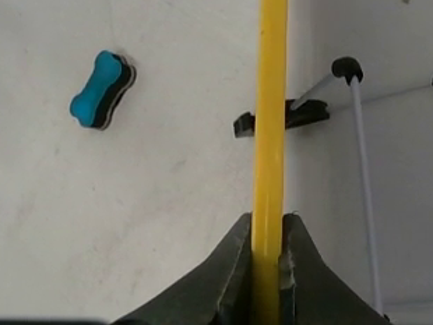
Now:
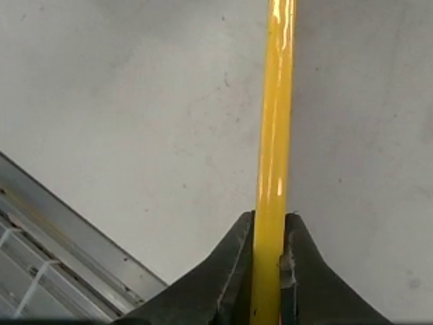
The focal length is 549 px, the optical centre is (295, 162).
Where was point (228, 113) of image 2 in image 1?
[94, 274]
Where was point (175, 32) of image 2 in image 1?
[61, 193]
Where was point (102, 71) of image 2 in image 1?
[14, 215]
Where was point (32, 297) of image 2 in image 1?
out of view
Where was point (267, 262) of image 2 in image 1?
moved
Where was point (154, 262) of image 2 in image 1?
out of view
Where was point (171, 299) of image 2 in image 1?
on the gripper
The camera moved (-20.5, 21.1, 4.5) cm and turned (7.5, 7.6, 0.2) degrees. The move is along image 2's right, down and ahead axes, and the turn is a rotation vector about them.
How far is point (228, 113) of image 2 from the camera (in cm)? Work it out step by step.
Match in image 1: (94, 274)
Lens distortion: small
Corrected for the turn = (94, 274) rotated by (-7.5, -7.6, -0.2) degrees = (-3, 362)
Shift in y = 362 - 113 = 249 px
Pixels from centre = 362 - 162 = 200 px
Depth = (focal length * move down - pixels from centre * move ahead) / shift = (549 * 21.1 - 200 * 4.5) / 249 = (11583.9 - 900) / 249 = 10683.9 / 249 = 42.9 cm
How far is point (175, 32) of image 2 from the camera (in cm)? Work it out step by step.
Match in image 1: (61, 193)
Lens distortion: small
Corrected for the turn = (61, 193) rotated by (-7.5, -7.6, -0.2) degrees = (-36, 272)
Shift in y = 272 - 32 = 240 px
Pixels from centre = 272 - 162 = 110 px
Depth = (focal length * move down - pixels from centre * move ahead) / shift = (549 * 21.1 - 110 * 4.5) / 240 = (11583.9 - 495) / 240 = 11088.9 / 240 = 46.2 cm
